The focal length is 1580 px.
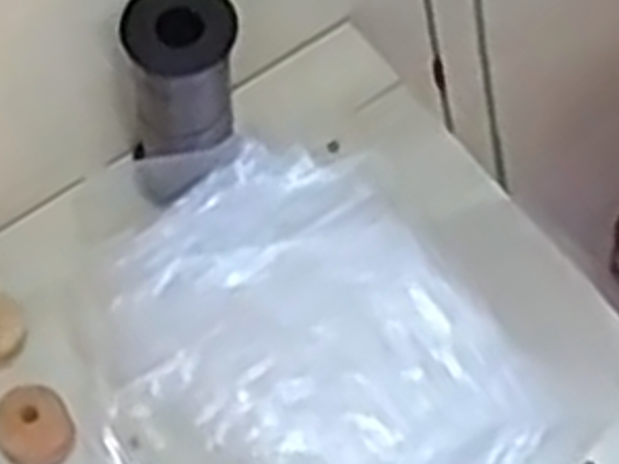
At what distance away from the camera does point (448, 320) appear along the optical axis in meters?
0.693

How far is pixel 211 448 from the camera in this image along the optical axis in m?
0.677

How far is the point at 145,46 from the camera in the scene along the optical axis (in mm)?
659

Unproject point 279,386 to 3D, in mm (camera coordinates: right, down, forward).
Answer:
(-13, 66, 680)

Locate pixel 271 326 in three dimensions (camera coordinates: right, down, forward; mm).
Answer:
(-17, 41, 690)

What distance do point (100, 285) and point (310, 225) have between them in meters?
0.099

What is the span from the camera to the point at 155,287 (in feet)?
2.305

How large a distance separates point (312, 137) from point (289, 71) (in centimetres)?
3.5

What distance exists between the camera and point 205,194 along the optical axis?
2.377ft

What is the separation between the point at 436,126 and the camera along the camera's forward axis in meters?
0.781

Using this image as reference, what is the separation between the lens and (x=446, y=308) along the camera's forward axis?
0.697 m

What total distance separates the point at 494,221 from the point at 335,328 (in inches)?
3.89

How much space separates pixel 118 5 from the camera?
66.4 cm

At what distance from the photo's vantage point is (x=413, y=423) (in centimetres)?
66.7

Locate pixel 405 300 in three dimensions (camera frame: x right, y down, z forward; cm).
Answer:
(4.1, 2.9, 69.5)

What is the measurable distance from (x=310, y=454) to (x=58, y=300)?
0.460 ft

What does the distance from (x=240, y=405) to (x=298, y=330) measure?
0.134ft
